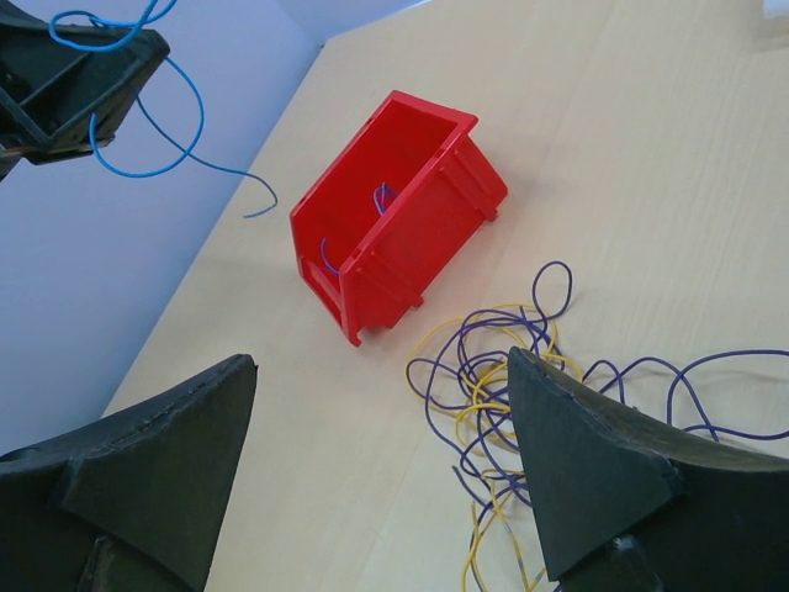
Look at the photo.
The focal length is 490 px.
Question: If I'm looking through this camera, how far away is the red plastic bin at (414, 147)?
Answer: 43.7 cm.

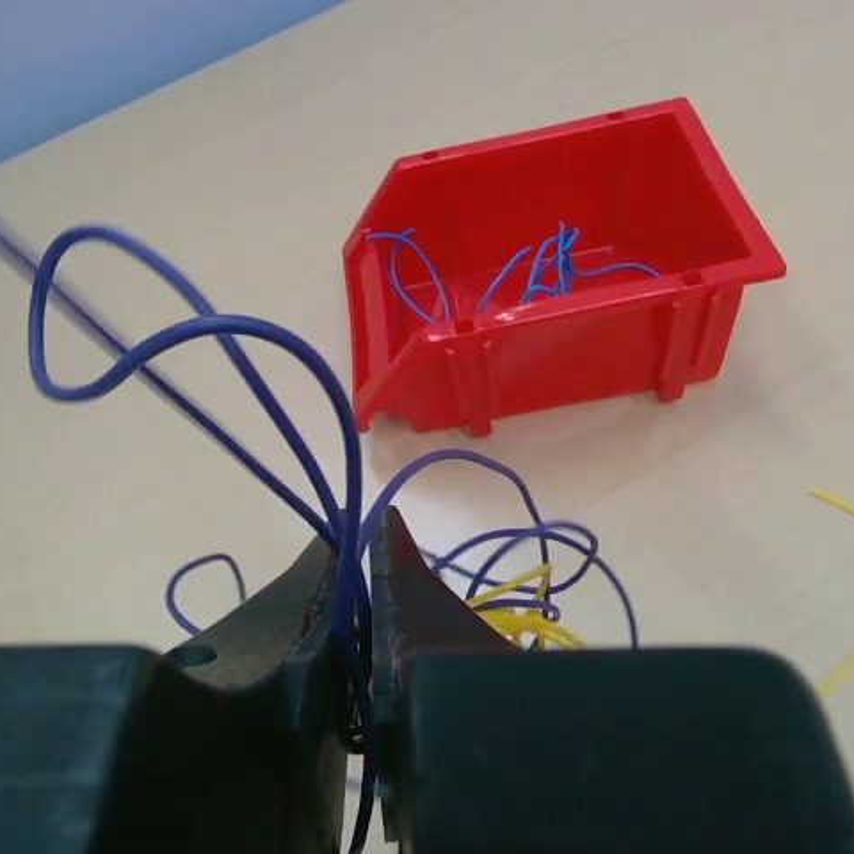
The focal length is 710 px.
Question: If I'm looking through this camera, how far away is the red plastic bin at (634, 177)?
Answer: 34.4 cm.

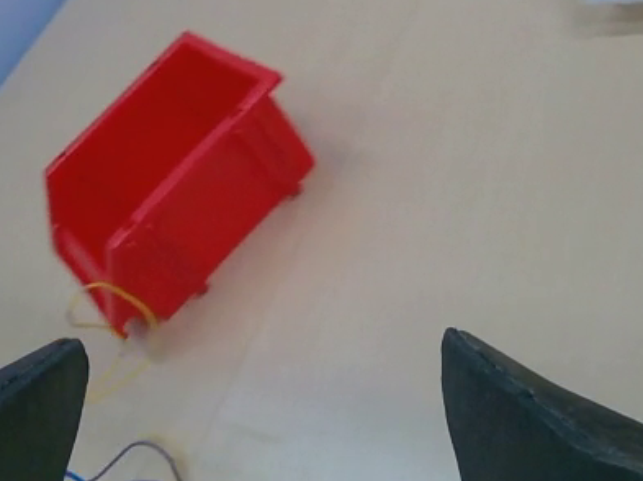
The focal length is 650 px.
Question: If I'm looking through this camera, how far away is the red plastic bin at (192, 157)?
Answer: 37.0 cm.

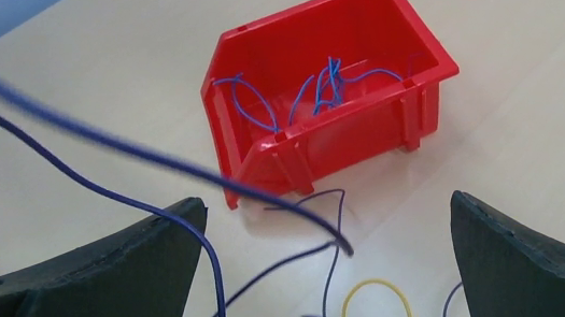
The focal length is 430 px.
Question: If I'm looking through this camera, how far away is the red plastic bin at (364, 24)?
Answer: 35.6 cm.

